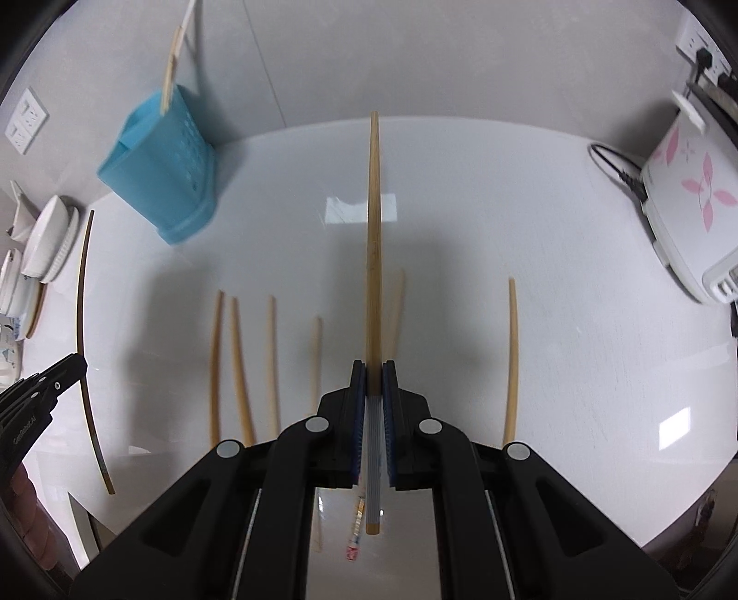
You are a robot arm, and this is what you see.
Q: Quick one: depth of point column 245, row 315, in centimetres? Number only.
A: 22.8
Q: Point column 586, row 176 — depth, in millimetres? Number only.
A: 263
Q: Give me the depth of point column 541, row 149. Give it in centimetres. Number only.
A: 27.9
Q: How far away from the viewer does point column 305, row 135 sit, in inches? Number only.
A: 12.1
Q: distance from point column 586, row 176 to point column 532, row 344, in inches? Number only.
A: 9.8
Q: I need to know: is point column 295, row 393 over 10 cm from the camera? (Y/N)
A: Y
